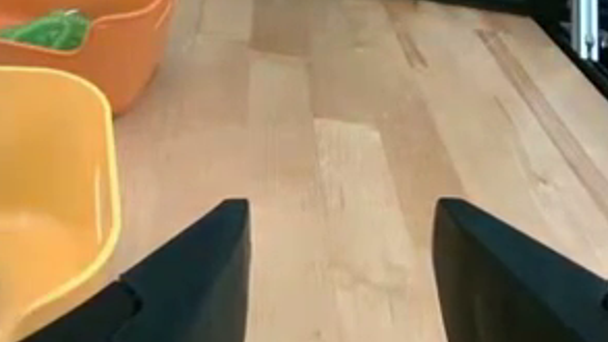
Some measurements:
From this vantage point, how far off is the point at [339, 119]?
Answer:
roughly 484 mm
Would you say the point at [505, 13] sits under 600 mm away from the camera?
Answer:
nope
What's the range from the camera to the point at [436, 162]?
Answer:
roughly 463 mm
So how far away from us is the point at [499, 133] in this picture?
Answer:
roughly 515 mm
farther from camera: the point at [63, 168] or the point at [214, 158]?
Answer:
the point at [214, 158]
